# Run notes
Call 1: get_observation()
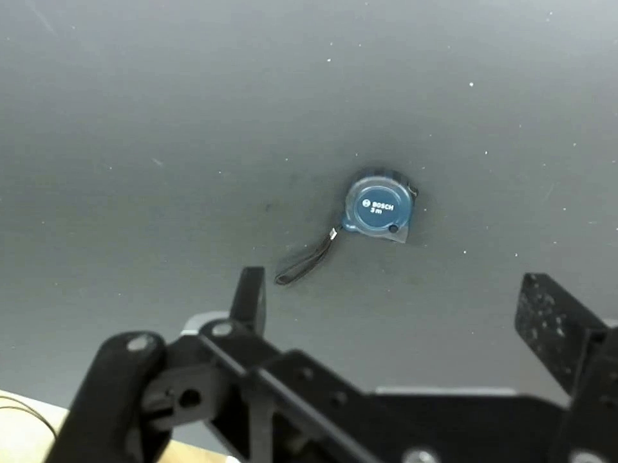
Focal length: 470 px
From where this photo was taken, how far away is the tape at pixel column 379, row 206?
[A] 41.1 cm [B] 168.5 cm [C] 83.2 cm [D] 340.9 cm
A
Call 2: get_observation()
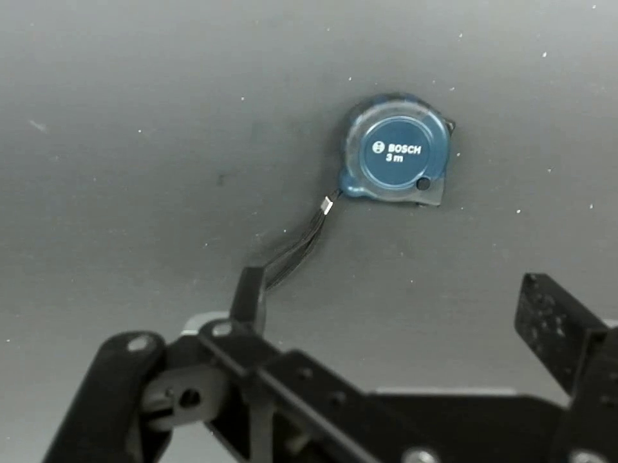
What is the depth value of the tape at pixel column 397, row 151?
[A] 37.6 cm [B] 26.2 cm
B
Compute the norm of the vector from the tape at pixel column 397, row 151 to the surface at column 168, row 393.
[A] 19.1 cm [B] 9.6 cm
A
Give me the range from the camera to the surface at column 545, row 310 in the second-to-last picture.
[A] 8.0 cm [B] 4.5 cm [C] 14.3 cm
C
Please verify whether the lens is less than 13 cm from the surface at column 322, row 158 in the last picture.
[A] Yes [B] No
B
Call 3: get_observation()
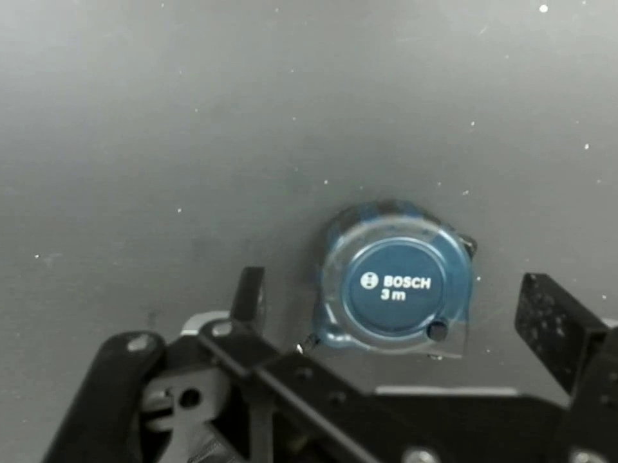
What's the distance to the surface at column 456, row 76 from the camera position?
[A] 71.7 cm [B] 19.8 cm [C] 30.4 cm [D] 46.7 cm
B
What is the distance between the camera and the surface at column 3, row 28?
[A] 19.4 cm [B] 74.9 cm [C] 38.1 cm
A
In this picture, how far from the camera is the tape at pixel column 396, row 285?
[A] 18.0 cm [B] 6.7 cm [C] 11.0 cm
A
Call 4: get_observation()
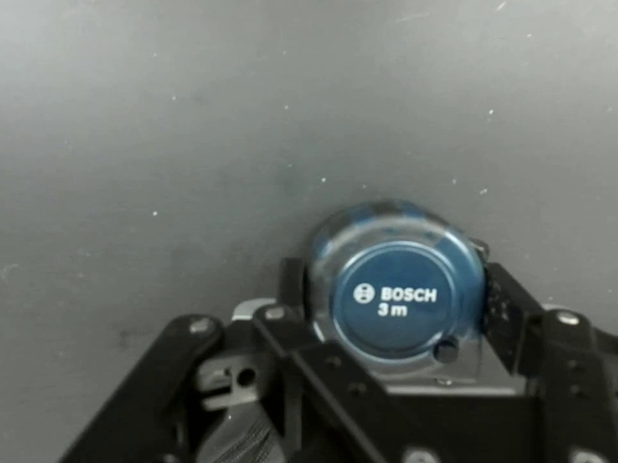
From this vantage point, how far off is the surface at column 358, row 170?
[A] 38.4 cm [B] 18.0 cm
B
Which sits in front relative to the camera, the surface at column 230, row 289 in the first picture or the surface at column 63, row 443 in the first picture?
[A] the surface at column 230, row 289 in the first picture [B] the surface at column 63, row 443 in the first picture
B
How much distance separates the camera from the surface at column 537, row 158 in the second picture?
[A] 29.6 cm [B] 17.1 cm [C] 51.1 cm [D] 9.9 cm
A
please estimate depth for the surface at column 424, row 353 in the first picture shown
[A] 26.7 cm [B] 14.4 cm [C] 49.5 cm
C
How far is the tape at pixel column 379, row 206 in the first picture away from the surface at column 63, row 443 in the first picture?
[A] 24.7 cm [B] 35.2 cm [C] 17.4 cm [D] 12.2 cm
B
